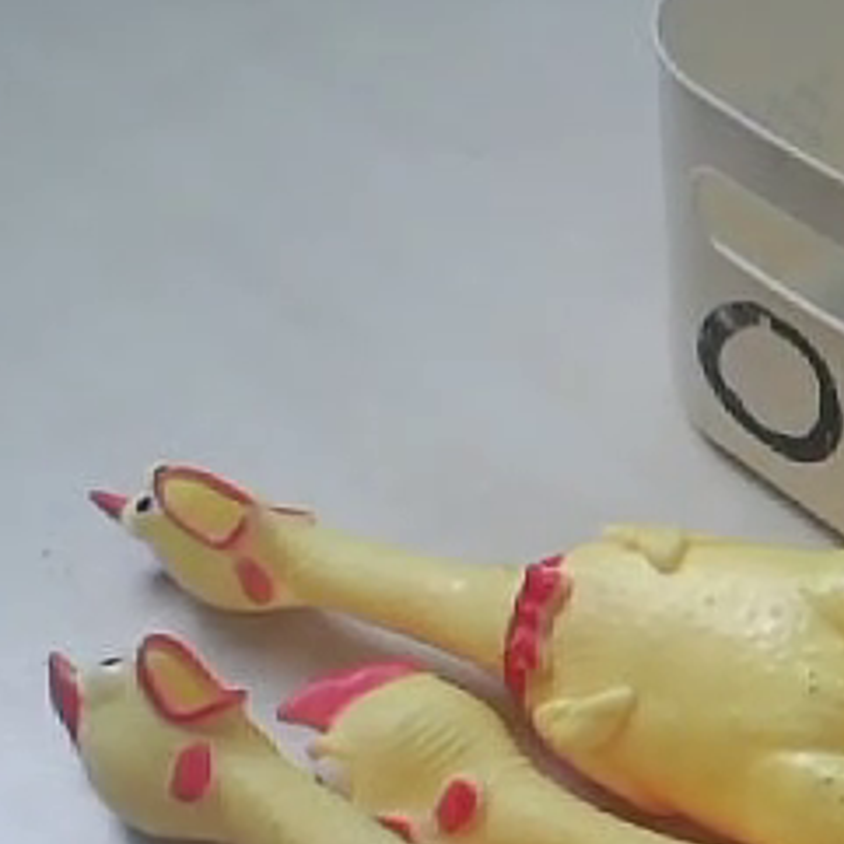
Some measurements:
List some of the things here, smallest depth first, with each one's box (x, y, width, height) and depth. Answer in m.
rubber chicken head stick: [49, 637, 224, 203], 0.471 m
rubber chicken head stick: [91, 466, 217, 147], 0.519 m

